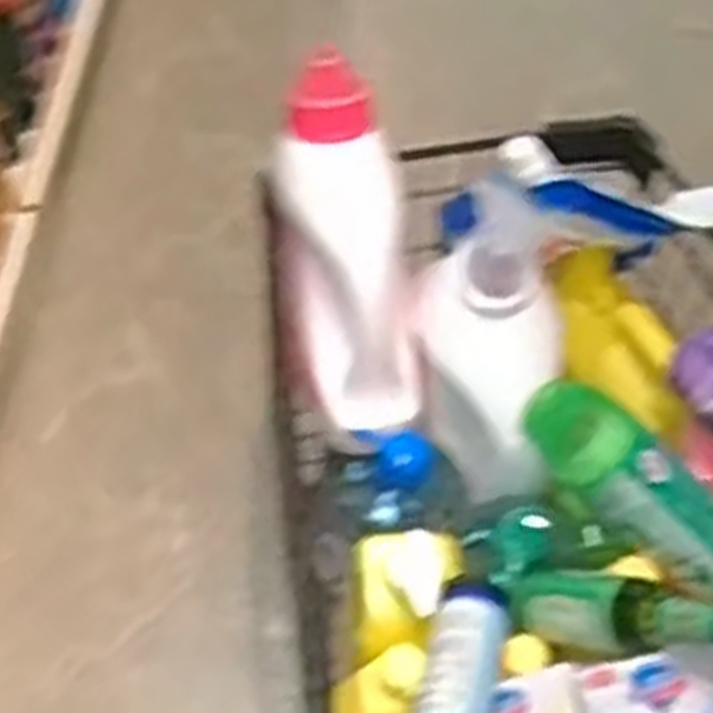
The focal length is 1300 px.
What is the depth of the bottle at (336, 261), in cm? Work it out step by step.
Edge pixels: (323, 46), (370, 429)
Physical size ≈ 27.8 cm
Size in the image = √((370 − 323)² + (429 − 46)²) = 386 px
Distance from the camera = focal length × physical size ÷ size in the image = 1300 × 27.8 ÷ 386 = 93.6 cm
